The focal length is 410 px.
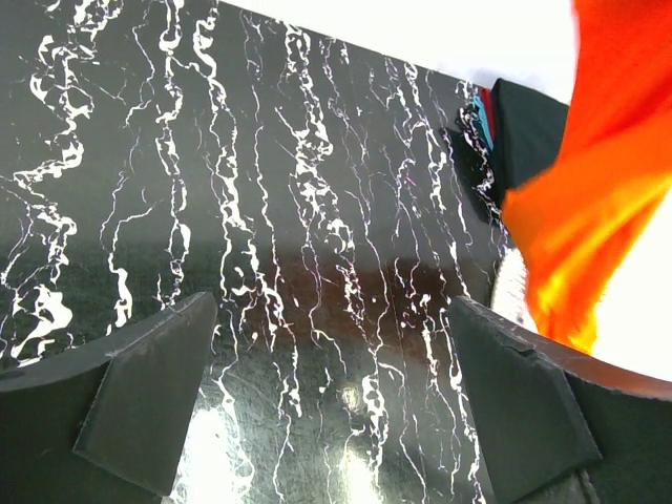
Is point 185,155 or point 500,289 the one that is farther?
point 500,289

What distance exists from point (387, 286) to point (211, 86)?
32.1cm

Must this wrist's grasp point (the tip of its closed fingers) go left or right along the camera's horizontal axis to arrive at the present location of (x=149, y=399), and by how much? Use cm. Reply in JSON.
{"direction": "left", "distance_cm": 4.4}

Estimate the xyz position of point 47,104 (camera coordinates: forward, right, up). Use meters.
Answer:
(0.386, -0.276, 0.144)

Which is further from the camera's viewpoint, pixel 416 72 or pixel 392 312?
pixel 416 72

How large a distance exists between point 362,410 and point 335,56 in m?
0.497

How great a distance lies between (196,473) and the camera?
345 millimetres

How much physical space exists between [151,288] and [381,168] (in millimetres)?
344

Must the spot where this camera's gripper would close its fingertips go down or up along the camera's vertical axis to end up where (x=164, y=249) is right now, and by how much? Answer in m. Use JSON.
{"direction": "up", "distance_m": 0.026}

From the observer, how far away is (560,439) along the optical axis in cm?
7.8

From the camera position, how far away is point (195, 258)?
1.333 feet

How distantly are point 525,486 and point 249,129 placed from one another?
0.471 m

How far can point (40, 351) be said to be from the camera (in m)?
0.320

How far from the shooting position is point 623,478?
6.4 centimetres

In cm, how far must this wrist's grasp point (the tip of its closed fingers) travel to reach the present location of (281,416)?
28.6

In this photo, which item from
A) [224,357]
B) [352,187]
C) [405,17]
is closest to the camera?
[224,357]

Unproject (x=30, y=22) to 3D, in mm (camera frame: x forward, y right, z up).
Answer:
(405, -306, 233)

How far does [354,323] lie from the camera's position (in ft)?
1.543

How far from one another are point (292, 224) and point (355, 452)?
255mm

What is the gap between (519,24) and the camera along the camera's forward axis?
653 millimetres

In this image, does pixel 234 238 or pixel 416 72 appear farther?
pixel 416 72

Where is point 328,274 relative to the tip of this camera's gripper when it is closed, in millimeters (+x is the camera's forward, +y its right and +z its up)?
(326, -9, -2)

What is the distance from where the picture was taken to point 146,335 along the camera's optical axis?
101 mm

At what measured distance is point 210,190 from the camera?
0.438 m

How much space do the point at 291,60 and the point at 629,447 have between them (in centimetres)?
59.4

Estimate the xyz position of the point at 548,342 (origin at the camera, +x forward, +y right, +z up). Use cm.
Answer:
(10.3, 5.4, -2.2)

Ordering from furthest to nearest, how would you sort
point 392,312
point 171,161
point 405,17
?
point 405,17, point 392,312, point 171,161
